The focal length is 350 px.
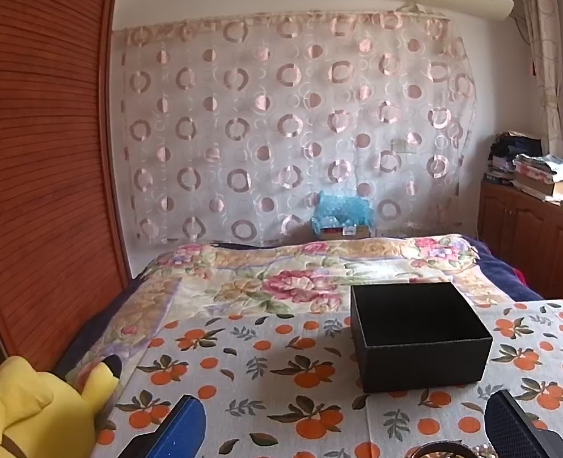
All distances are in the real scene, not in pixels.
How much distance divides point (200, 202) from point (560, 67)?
248.4 cm

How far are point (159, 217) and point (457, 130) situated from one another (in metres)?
2.016

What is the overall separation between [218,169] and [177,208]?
361mm

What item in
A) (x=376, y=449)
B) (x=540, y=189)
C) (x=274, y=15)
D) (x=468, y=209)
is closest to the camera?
(x=376, y=449)

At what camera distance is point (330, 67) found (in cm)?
198.6

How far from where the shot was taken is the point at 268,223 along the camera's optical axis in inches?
88.29

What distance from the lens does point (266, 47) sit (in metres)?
1.960

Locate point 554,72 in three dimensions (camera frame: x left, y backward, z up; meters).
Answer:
(-1.600, -1.543, 1.113)

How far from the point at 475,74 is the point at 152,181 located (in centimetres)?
222.0

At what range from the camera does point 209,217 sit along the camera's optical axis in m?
2.234

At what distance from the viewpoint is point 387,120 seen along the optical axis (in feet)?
6.751

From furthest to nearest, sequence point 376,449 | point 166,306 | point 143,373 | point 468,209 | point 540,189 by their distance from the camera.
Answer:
point 468,209 → point 540,189 → point 166,306 → point 143,373 → point 376,449

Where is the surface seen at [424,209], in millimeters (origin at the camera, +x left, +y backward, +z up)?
(-925, -2158, 153)

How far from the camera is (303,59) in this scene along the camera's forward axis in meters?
1.978

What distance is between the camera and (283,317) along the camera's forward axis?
17.79 inches

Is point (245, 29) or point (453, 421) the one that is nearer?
point (453, 421)

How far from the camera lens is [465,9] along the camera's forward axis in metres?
1.771

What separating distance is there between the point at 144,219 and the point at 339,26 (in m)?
1.732

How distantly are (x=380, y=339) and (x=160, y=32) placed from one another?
7.550 ft

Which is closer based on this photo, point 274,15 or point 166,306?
point 166,306

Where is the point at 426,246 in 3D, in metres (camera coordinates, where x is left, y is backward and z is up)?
(-0.637, -1.455, -0.065)

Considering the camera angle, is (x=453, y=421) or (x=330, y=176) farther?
(x=330, y=176)

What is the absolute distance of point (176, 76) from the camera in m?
2.000
